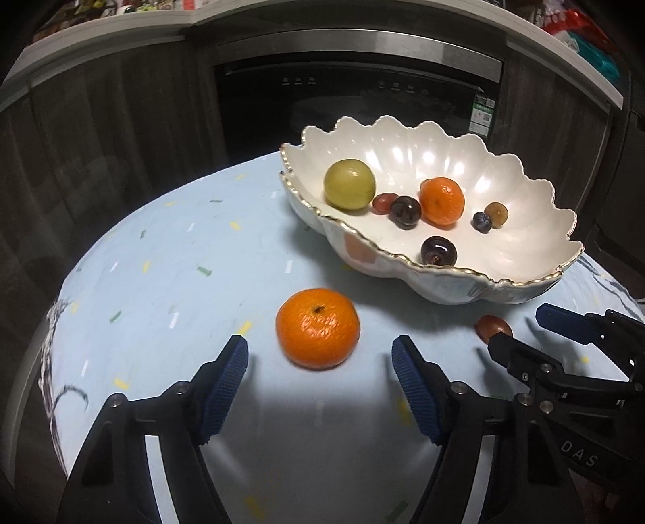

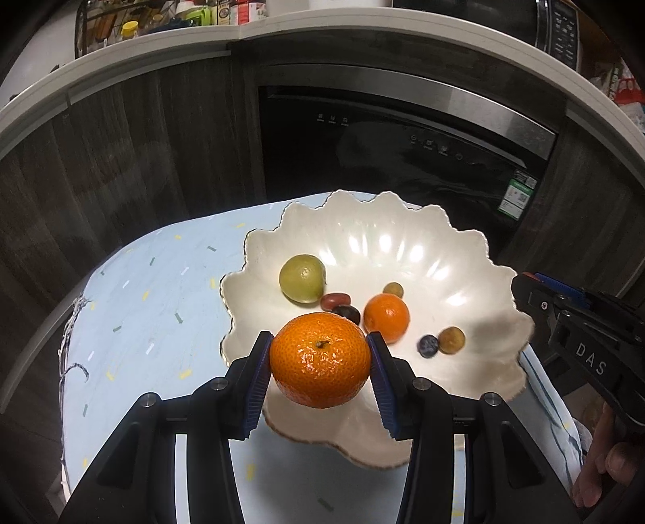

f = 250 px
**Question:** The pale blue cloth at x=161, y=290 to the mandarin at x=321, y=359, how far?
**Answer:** 26.4 cm

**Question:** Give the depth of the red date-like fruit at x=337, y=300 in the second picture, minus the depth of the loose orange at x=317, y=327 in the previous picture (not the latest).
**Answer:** 11.8 cm

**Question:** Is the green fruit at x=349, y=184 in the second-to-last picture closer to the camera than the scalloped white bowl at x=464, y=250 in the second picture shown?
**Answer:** Yes

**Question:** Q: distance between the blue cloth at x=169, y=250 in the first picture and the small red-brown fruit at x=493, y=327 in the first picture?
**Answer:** 27.8 cm

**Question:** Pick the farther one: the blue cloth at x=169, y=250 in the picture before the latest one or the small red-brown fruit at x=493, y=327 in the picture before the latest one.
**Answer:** The blue cloth

